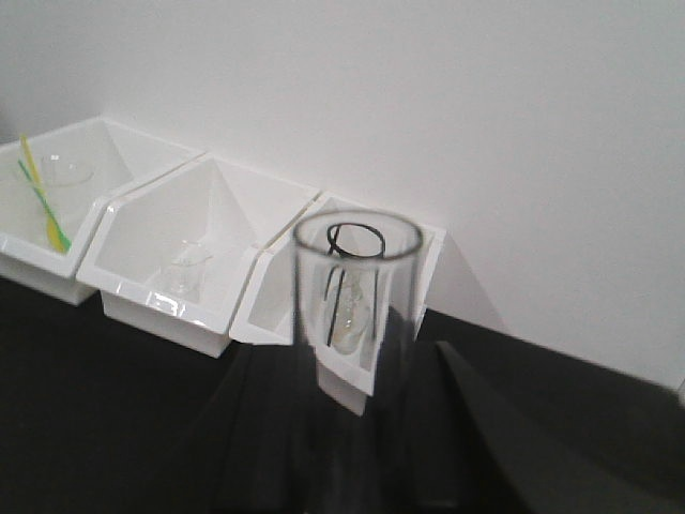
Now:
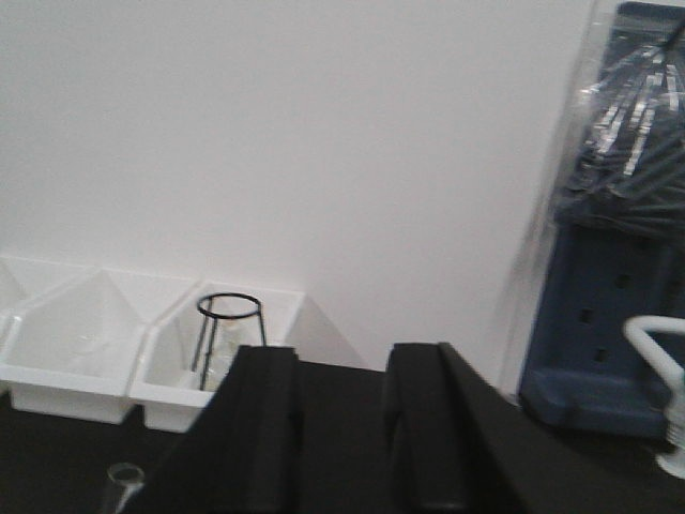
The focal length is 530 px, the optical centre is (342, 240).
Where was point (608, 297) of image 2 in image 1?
out of view
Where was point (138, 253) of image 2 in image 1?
[254, 147]
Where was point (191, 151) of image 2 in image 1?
[336, 25]
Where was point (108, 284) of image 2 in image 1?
[217, 178]
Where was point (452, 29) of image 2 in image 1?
out of view
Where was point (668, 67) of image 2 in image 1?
out of view
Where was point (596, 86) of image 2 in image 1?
out of view
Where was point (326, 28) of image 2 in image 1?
out of view
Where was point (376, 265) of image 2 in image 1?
[551, 214]
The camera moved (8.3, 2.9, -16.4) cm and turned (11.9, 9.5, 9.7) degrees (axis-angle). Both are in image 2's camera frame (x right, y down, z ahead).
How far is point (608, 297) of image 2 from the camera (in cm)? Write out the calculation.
Match in image 1: out of view, so can't triangulate
Estimated depth ≈ 74.1 cm
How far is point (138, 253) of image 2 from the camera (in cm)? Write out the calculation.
Match in image 1: (254, 147)
Lens distortion: small
Without the rotation = (254, 147) rotated by (-11.9, -9.5, -9.7) degrees = (156, 280)
Disparity in y = 280 - 253 = 27 px
Pixels from centre = 280 - 240 = 40 px
Depth = (focal length * move down - pixels from centre * move ahead) / disparity = (530 * 2.9 - 40 * (-16.4)) / 27 = (1537 - (-656)) / 27 = 2193 / 27 = 81.2 cm
